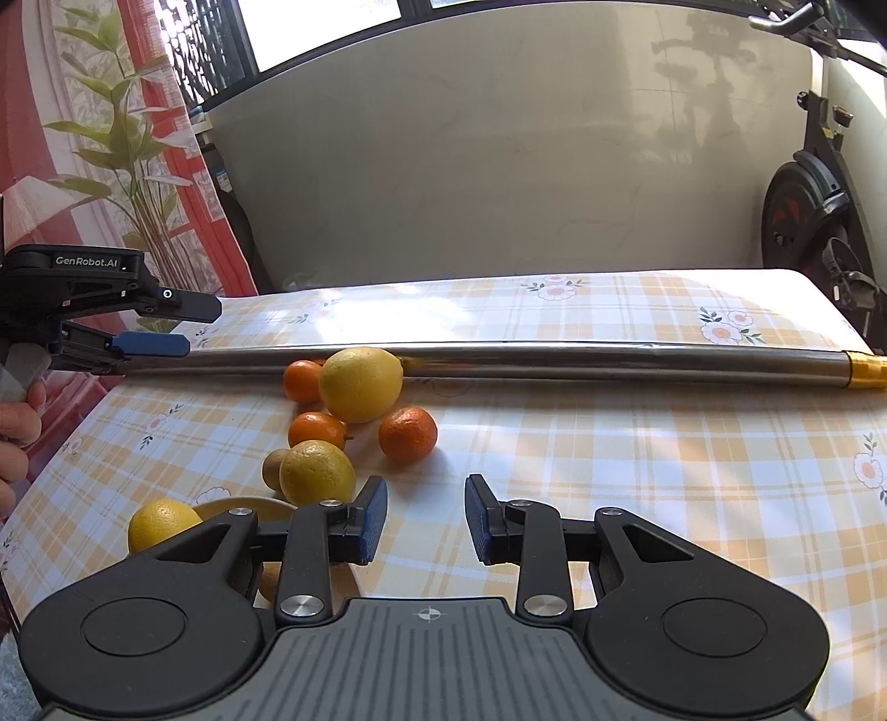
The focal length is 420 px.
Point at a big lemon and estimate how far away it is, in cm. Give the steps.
Location: (361, 381)
Opposite edges: (319, 385), (402, 385)
Size in pixels = 402 - 319 = 83 px
Actual size ≈ 6.0 cm
Depth = focal length * actual size / size in pixels = 420 * 6.0 / 83 = 30.4 cm
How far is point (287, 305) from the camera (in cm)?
53.8
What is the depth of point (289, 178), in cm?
145.2
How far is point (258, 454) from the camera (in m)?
0.311
